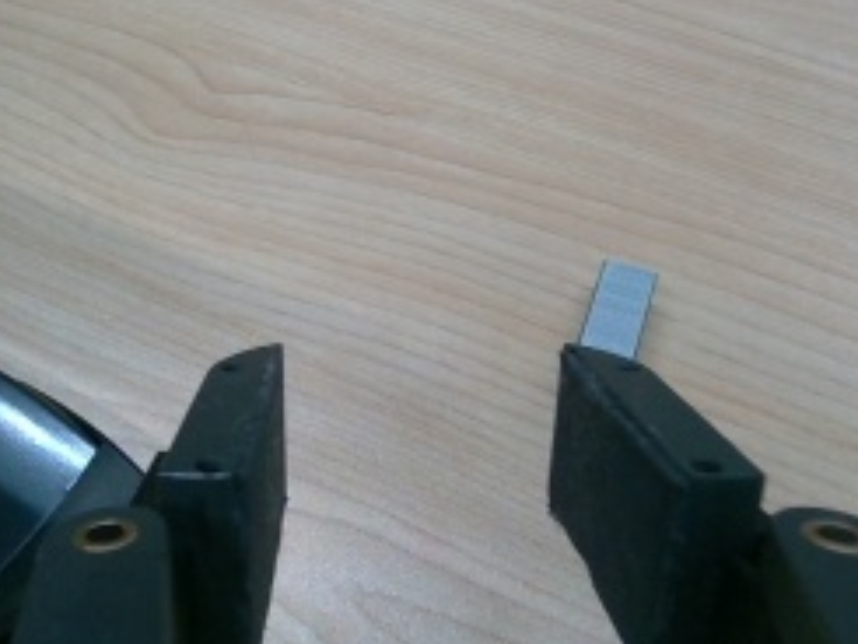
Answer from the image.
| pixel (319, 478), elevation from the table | 0 inches. |
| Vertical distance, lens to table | 6 inches. |
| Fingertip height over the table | 2 inches. |
